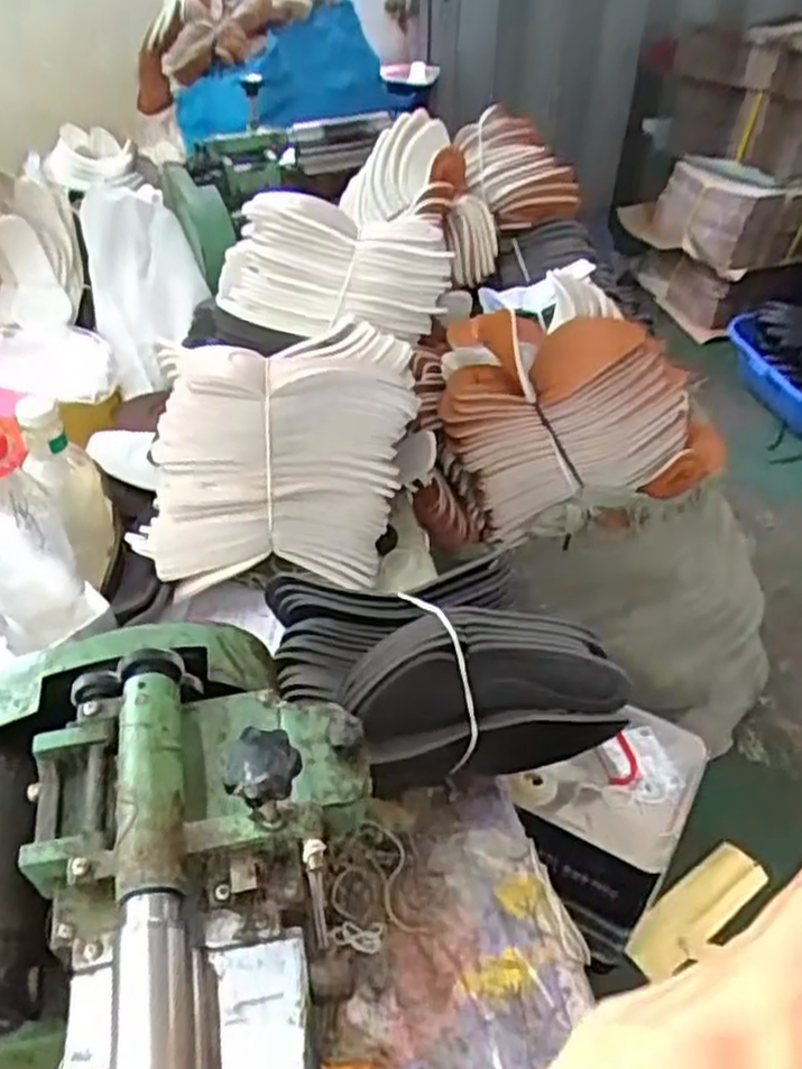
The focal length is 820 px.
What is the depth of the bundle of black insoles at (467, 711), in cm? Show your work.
Edge pixels: (347, 710), (615, 664)
Physical size ≈ 22.2 cm
Apparent size = √((615 − 347)² + (710 − 664)²) = 272 px
Distance = focal length × physical size ÷ apparent size = 820 × 22.2 ÷ 272 = 66.9 cm
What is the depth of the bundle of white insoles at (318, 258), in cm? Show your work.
Edge pixels: (226, 252), (443, 295)
Physical size ≈ 26.8 cm
Apparent size = √((443 − 226)² + (295 − 252)²) = 221 px
Distance = focal length × physical size ÷ apparent size = 820 × 26.8 ÷ 221 = 99.4 cm
